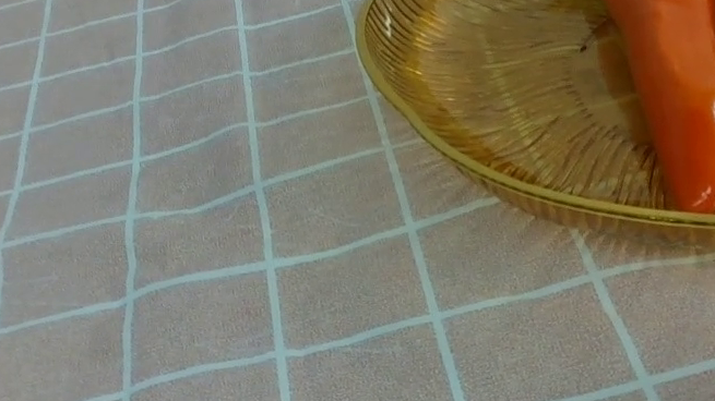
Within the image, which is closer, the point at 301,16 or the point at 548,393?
the point at 548,393

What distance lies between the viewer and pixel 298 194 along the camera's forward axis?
328 millimetres

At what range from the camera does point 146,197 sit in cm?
34.5

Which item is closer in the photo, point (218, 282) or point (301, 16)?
point (218, 282)

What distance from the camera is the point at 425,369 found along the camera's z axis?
266mm

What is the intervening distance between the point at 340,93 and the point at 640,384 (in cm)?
16.5

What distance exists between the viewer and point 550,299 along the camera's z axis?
27.4 cm

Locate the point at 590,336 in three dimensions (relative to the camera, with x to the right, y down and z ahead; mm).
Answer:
(62, 36, 263)

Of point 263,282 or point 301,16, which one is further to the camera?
point 301,16

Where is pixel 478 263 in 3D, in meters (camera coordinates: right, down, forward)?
(0.036, 0.019, 0.290)

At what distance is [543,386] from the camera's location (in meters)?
0.25

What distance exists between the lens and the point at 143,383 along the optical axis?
11.09 inches

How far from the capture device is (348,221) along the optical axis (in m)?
0.31

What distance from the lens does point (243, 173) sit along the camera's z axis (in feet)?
1.12

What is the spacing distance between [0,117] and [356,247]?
183 millimetres

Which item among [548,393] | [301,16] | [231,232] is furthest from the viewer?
[301,16]

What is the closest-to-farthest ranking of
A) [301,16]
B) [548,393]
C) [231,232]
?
[548,393] < [231,232] < [301,16]

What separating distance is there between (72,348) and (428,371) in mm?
111

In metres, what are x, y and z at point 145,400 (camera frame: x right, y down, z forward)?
(-0.060, 0.057, 0.277)

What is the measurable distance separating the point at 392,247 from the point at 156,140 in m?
0.12

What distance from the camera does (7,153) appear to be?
1.257 feet

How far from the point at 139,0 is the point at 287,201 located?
174mm

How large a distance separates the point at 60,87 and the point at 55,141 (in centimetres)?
3.8
